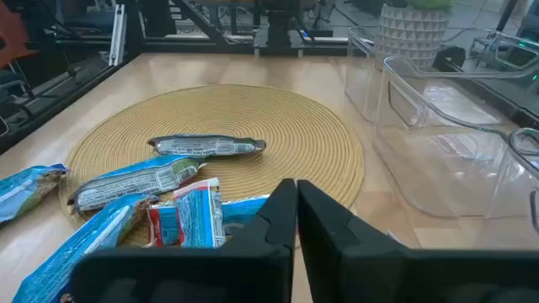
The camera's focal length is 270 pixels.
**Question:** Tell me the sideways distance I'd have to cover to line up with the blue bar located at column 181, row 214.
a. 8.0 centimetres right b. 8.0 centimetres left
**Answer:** b. 8.0 centimetres left

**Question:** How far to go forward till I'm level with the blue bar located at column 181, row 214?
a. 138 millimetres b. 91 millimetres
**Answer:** b. 91 millimetres

